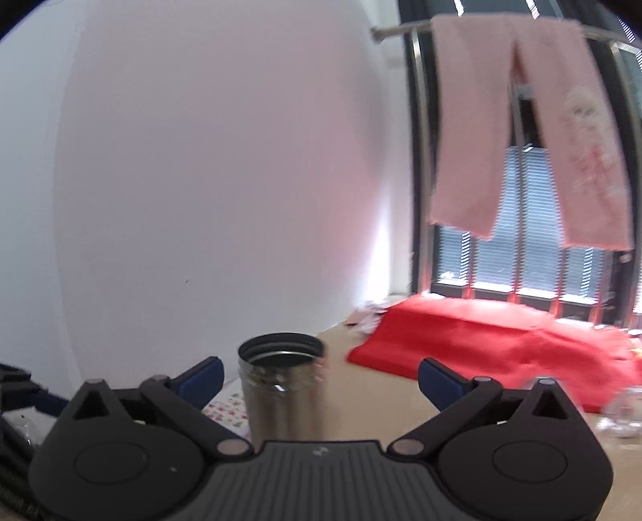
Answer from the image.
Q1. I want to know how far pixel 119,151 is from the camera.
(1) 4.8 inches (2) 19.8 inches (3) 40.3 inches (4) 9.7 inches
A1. 4

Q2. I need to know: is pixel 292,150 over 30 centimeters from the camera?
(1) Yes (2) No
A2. 1

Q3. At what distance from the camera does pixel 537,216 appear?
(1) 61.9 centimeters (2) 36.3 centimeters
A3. 1

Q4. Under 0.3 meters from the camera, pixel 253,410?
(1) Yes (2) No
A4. 1

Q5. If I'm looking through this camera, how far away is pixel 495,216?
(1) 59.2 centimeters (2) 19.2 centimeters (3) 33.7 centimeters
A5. 1

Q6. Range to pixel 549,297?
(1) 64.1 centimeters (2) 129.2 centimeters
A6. 1

